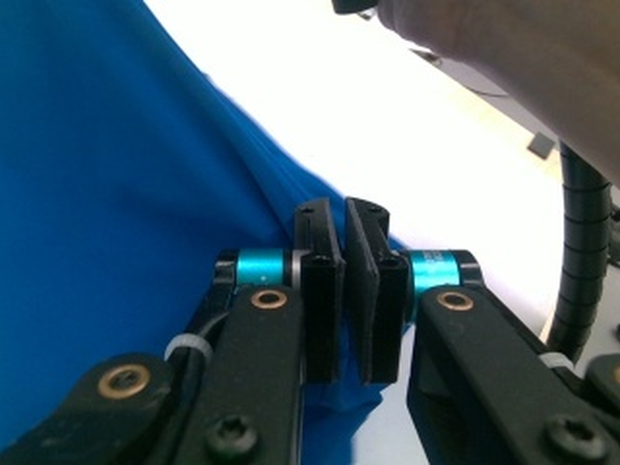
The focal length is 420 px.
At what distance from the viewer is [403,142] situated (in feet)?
1.054

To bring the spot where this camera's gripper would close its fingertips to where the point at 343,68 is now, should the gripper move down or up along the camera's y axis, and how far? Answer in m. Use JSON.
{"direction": "up", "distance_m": 0.145}

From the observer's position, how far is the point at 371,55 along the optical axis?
40.1cm

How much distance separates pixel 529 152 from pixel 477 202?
0.122 metres

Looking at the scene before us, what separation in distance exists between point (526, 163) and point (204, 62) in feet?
0.902

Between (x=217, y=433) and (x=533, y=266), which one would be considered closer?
(x=217, y=433)

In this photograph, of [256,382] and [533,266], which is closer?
[256,382]

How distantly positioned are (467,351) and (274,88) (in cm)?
28.6

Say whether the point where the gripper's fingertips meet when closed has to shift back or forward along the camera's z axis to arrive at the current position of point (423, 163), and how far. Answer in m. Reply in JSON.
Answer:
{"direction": "forward", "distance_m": 0.199}

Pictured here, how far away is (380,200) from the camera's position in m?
0.268

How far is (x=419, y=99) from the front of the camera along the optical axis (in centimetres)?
37.4

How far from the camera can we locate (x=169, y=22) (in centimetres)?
32.6

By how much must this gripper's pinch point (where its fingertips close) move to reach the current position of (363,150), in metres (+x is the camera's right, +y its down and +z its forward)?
(0.030, -0.060, 0.185)

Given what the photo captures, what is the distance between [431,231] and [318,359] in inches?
7.43

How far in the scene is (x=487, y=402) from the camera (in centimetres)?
5.3

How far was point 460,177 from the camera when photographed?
1.032 feet

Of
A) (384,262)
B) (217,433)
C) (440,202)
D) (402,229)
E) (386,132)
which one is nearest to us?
(217,433)

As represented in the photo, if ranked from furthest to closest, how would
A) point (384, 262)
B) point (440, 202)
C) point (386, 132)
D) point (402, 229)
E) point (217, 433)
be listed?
point (386, 132), point (440, 202), point (402, 229), point (384, 262), point (217, 433)

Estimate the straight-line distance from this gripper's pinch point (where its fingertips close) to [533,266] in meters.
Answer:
0.215

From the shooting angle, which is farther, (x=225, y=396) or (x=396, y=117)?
(x=396, y=117)

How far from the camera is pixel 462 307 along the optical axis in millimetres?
73

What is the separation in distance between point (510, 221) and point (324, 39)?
0.769 feet

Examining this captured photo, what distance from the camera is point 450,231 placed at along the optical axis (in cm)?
27.0

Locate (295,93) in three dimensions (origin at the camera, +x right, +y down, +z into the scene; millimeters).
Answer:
(-11, -105, 317)

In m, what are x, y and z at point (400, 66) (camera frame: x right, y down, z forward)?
(0.086, -0.159, 0.405)

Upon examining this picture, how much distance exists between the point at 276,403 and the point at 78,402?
0.085 feet

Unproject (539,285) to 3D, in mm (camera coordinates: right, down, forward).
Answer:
(143, 33, 264)
